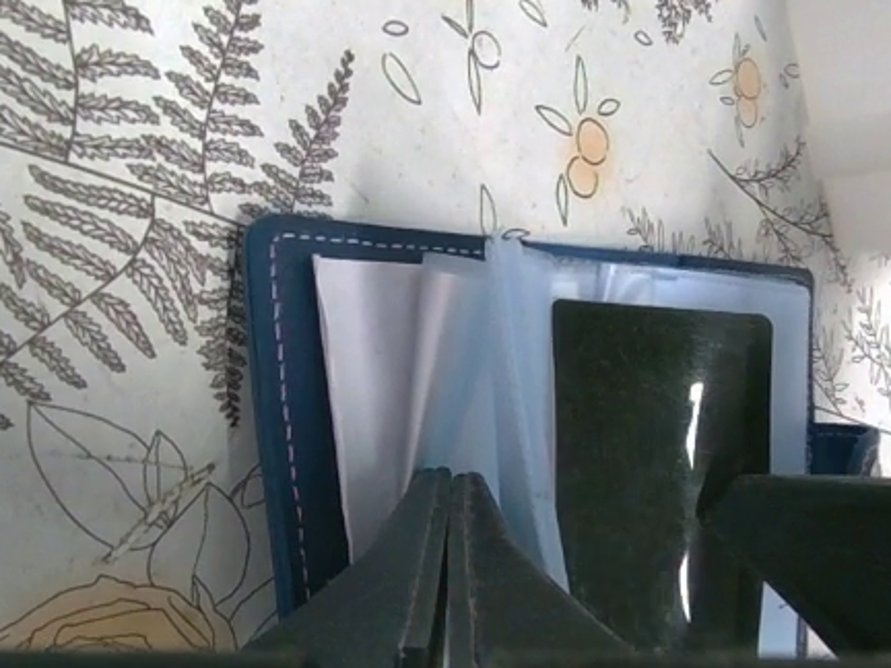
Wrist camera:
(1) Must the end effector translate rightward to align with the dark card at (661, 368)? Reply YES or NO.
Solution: YES
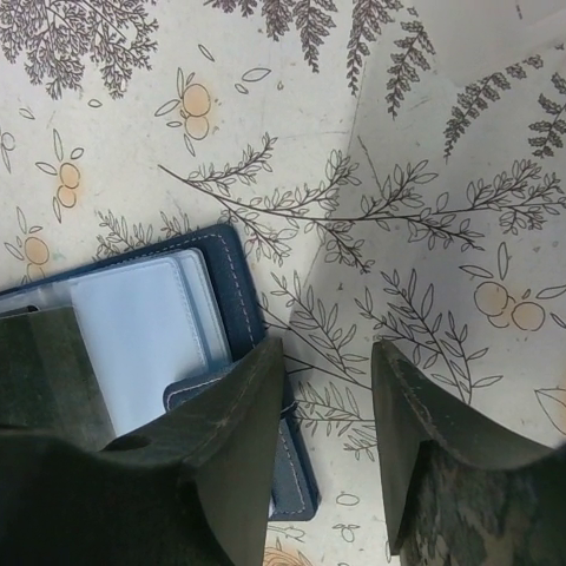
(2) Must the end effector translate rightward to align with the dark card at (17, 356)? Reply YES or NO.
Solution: NO
